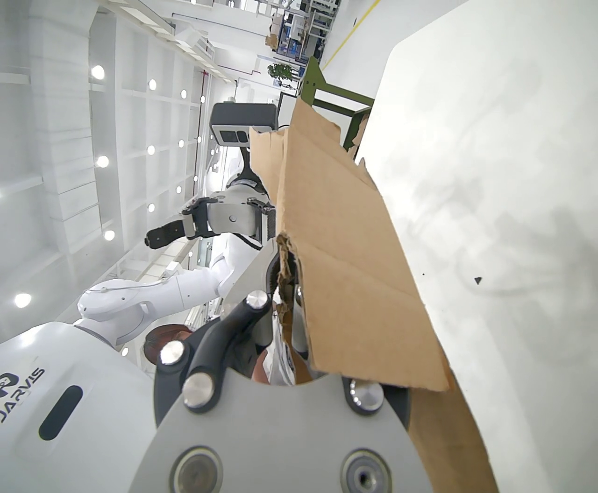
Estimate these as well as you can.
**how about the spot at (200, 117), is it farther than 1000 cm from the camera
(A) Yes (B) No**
(B)

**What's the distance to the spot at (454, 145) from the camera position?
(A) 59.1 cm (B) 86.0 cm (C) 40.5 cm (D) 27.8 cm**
(D)

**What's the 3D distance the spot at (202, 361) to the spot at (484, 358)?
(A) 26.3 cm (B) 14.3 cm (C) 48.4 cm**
(A)

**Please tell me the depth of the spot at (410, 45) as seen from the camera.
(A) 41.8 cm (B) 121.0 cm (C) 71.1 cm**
(A)

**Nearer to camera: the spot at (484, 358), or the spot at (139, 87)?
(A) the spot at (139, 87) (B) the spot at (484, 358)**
(B)

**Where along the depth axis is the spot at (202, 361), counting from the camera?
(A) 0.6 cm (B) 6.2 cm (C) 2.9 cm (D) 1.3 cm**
(B)

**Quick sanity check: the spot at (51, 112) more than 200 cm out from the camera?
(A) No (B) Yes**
(B)

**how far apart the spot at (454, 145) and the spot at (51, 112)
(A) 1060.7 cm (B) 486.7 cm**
(B)

